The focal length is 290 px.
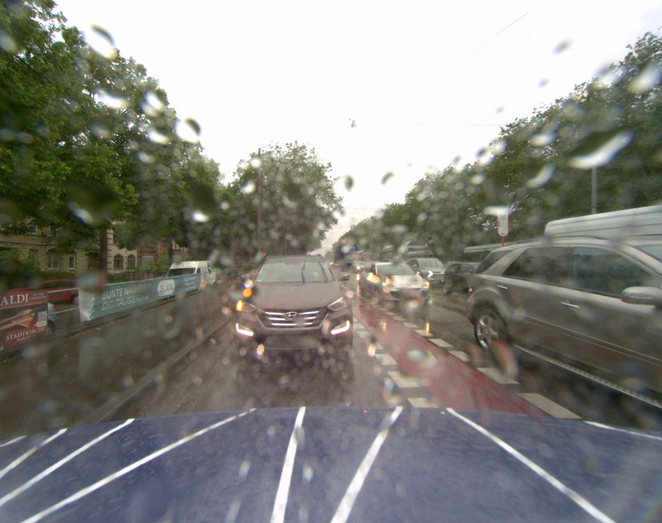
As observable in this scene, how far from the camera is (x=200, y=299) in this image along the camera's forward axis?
10.9 meters

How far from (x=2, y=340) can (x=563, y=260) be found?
7833 millimetres

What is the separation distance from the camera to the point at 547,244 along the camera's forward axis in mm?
7643

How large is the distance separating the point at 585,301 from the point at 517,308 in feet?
2.61

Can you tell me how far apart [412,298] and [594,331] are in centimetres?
642

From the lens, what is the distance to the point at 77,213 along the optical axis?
1041 cm

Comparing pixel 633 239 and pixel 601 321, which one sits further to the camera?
pixel 633 239

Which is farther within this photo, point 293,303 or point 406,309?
point 406,309

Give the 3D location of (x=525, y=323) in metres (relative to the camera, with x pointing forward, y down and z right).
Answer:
(3.94, 0.79, 2.45)

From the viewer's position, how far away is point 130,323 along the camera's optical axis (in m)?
6.78

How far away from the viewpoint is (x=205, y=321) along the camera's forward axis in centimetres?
720

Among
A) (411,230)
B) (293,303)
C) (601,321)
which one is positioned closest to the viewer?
(601,321)

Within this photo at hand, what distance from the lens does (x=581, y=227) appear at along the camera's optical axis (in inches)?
271

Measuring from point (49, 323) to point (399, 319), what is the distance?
774cm

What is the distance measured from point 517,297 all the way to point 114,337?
8280 millimetres

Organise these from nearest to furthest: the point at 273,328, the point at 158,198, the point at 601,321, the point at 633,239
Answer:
1. the point at 601,321
2. the point at 273,328
3. the point at 633,239
4. the point at 158,198

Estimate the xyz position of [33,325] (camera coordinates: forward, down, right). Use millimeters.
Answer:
(4345, 1087, -5052)

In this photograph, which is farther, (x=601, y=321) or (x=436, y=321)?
(x=436, y=321)

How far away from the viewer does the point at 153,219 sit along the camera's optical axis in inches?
723

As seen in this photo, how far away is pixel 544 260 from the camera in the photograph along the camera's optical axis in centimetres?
397

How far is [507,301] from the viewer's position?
169 inches

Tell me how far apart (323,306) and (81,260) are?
135 ft

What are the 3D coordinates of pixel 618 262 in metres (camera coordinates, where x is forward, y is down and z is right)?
(3.13, 0.01, 2.80)
